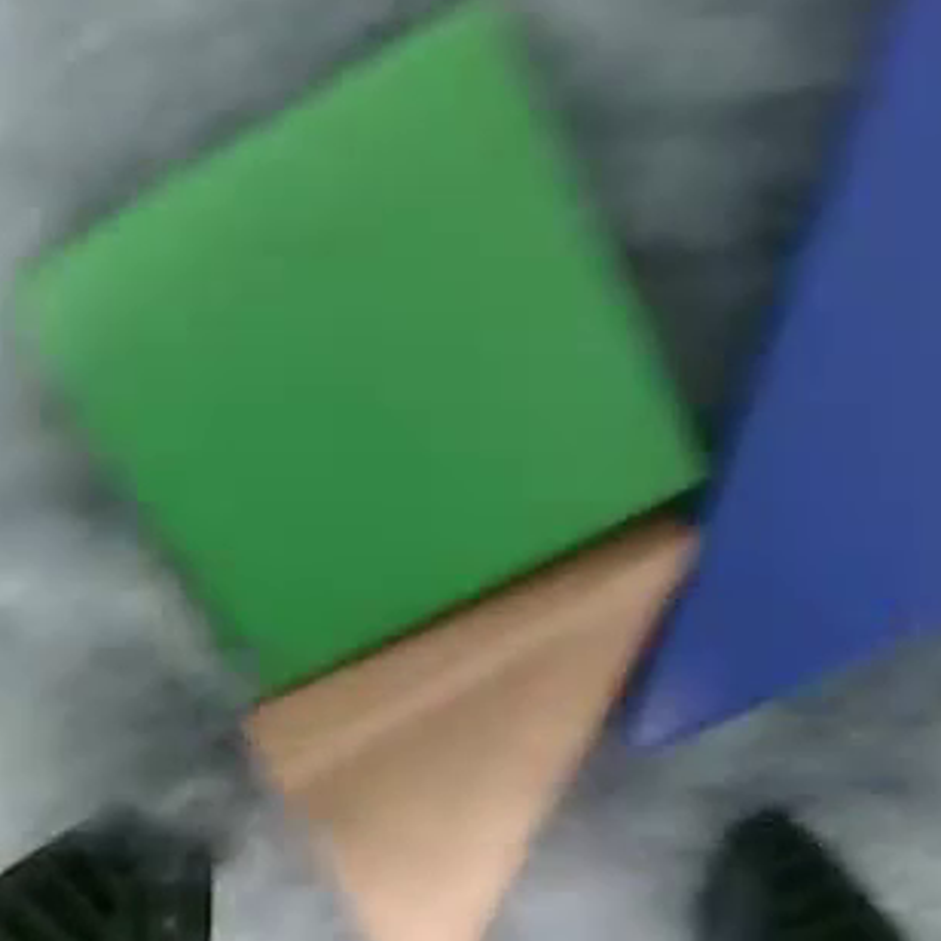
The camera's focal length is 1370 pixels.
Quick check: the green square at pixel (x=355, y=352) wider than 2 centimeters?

Yes.

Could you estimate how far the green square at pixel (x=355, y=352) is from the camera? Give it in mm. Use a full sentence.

The range from the camera to the green square at pixel (x=355, y=352) is 90 millimeters.

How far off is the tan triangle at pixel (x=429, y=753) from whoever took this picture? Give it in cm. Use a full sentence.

Relative to the camera, the tan triangle at pixel (x=429, y=753) sits at a depth of 10.4 centimeters.

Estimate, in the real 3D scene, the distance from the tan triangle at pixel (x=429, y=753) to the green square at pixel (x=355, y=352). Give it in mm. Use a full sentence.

Going straight from the tan triangle at pixel (x=429, y=753) to the green square at pixel (x=355, y=352) covers 32 millimeters.

